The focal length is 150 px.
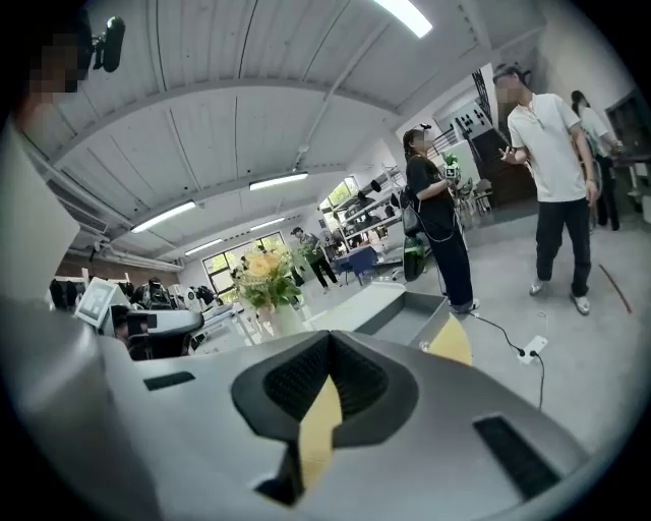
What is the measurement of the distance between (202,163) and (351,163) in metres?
3.19

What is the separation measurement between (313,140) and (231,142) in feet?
4.66

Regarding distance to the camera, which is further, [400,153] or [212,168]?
[400,153]

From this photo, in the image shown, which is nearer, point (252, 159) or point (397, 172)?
point (252, 159)

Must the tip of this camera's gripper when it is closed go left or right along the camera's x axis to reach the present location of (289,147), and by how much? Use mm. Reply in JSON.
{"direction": "left", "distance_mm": 725}

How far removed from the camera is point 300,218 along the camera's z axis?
5.25 metres

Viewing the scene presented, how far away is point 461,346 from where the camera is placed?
0.630 feet

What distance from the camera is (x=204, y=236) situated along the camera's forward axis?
3.52 meters

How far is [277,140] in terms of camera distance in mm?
2026

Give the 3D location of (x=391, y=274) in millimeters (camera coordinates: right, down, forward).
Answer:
(1131, 360, 2750)

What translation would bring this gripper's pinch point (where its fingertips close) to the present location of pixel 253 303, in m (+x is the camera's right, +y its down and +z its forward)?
(-0.142, 0.041, 0.161)

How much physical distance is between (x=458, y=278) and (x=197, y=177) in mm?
3540

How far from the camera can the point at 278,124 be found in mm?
1709

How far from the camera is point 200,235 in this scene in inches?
136.30

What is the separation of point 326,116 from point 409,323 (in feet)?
9.21

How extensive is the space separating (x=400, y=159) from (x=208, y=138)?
10.287 ft

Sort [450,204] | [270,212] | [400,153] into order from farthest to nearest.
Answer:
[270,212] → [400,153] → [450,204]

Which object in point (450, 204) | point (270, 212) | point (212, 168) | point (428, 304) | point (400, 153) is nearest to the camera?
point (428, 304)

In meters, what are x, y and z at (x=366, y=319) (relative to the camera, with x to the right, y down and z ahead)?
(0.079, 0.143, 0.321)

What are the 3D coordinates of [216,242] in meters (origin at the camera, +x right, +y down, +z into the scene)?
(-3.531, -0.383, 4.033)

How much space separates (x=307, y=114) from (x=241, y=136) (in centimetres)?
99.0

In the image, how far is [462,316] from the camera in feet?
3.22

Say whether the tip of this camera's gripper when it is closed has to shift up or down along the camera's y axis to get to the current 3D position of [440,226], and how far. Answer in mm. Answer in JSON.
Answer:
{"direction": "up", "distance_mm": 254}

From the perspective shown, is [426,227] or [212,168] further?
[212,168]

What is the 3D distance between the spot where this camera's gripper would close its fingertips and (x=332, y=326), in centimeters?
26.2

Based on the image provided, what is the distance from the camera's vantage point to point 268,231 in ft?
15.68

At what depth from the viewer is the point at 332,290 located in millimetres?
3471
